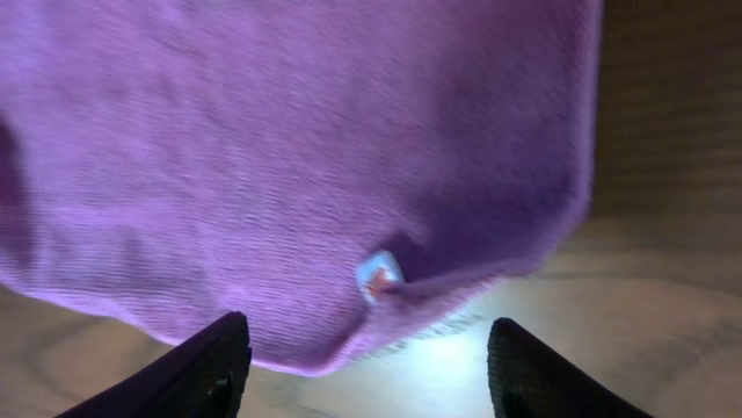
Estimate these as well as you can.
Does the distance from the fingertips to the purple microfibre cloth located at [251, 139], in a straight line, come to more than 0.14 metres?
No.
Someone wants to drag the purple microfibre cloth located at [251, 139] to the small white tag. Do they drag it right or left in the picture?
right
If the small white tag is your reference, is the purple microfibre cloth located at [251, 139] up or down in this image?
up
